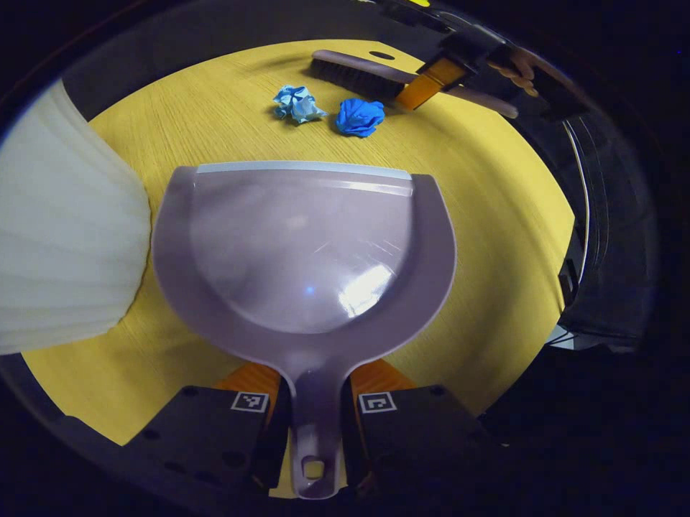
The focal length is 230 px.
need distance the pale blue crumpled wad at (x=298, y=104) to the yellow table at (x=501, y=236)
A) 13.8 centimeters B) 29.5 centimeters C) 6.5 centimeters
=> B)
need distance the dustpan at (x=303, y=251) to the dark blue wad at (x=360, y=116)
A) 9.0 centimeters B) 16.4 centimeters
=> B)
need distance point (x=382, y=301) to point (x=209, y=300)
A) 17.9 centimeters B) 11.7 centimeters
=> B)
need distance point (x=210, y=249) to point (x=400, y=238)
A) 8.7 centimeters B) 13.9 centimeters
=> B)
